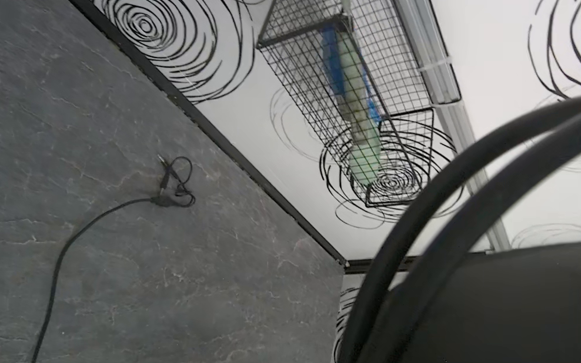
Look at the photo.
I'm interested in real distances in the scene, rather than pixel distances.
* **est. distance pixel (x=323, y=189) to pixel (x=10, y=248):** 54 cm
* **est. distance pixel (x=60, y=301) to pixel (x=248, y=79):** 38 cm
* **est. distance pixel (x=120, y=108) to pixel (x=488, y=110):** 54 cm
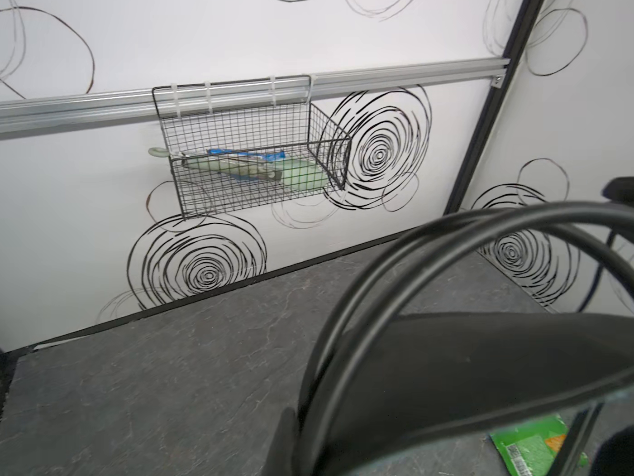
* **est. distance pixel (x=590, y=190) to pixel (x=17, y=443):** 116 cm
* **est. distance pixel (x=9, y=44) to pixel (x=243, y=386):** 58 cm
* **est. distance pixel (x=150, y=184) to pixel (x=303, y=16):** 39 cm
